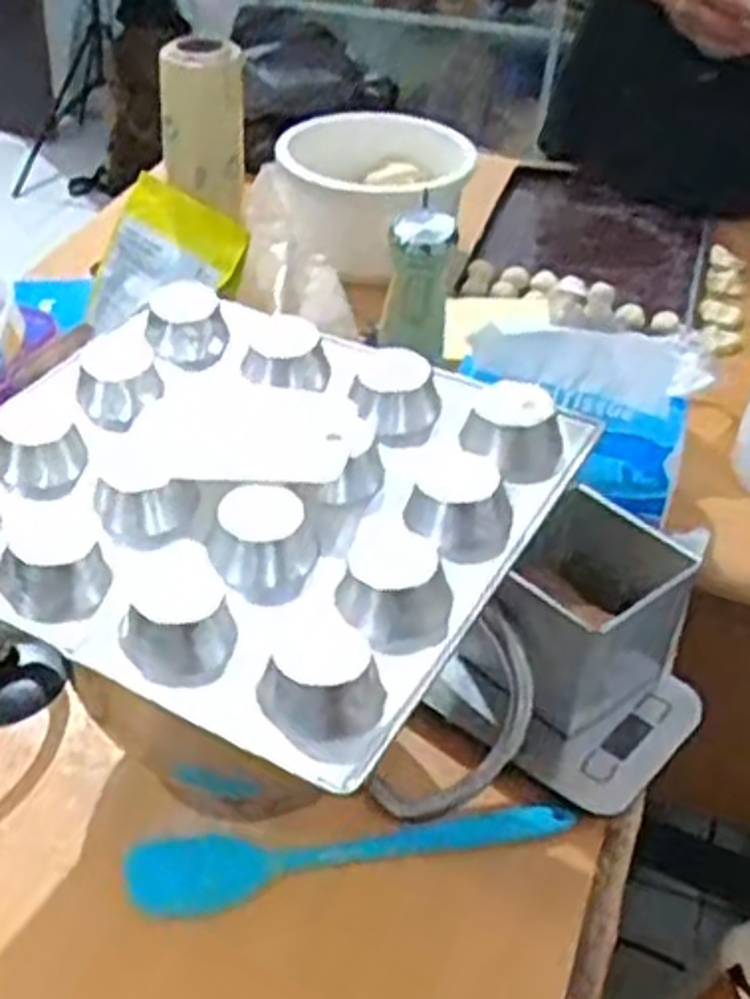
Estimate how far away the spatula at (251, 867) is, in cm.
68.9
